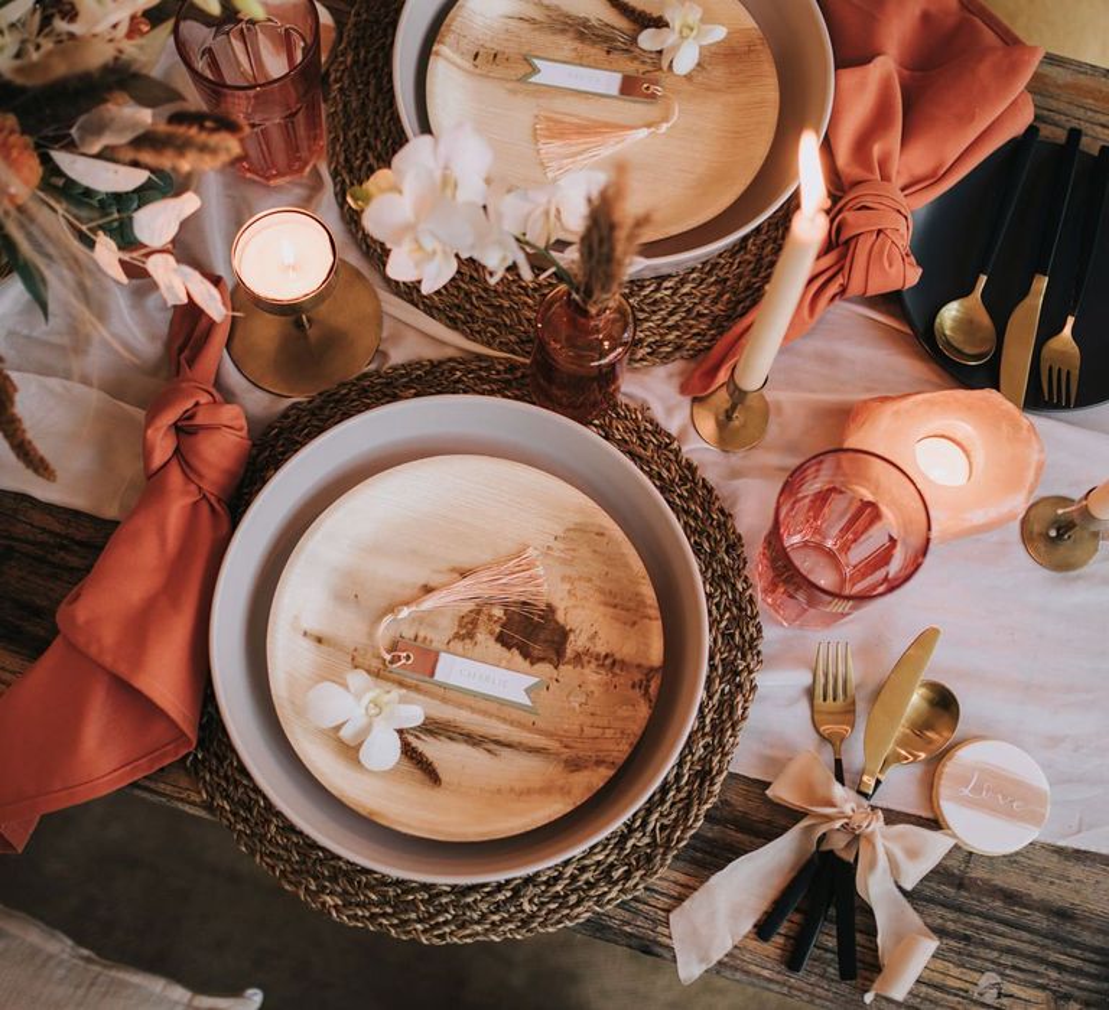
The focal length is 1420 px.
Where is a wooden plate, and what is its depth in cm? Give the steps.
Pixel: (458, 725)
Edges: (319, 517), (617, 768)
Size in the image = sqrt((617 - 319)^2 + (768 - 517)^2) = 390 px
Actual size ≈ 23.5 cm
Depth = focal length * actual size / size in the image = 1420 * 23.5 / 390 = 85.6 cm
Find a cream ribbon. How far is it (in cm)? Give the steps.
Pixel: (792, 850)
Edges: (670, 914), (953, 841)
Size in the image = sqrt((953 - 670)^2 + (914 - 841)^2) = 292 px
Actual size ≈ 17.8 cm
Depth = focal length * actual size / size in the image = 1420 * 17.8 / 292 = 86.6 cm
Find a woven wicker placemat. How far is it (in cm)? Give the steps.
Pixel: (611, 852)
Edges: (407, 938), (646, 414)
Size in the image = sqrt((646 - 407)^2 + (938 - 414)^2) = 576 px
Actual size ≈ 34.3 cm
Depth = focal length * actual size / size in the image = 1420 * 34.3 / 576 = 84.6 cm
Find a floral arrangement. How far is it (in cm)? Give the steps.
Pixel: (493, 221)
Edges: (348, 192), (637, 247)
Size in the image = sqrt((637 - 348)^2 + (247 - 192)^2) = 294 px
Actual size ≈ 15.1 cm
Depth = focal length * actual size / size in the image = 1420 * 15.1 / 294 = 72.9 cm
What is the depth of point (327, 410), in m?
0.898
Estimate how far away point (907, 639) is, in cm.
91.3
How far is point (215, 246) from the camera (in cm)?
93.6
